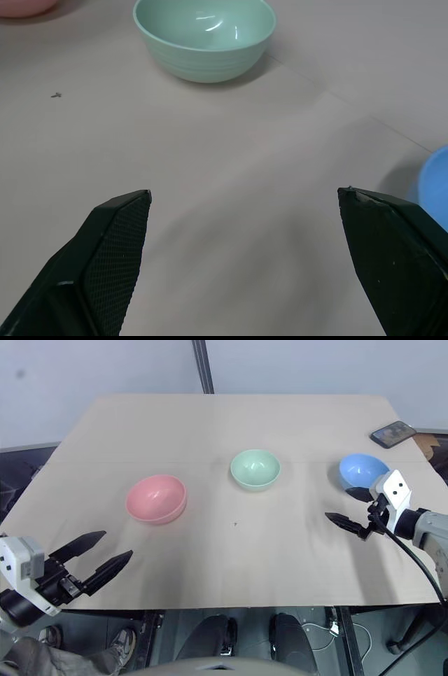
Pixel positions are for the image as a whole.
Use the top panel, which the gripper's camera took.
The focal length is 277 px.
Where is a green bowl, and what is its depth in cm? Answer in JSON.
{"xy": [204, 36], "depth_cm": 29.5}
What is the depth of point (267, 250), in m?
0.184
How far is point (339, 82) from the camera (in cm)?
30.5
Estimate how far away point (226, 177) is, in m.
0.219
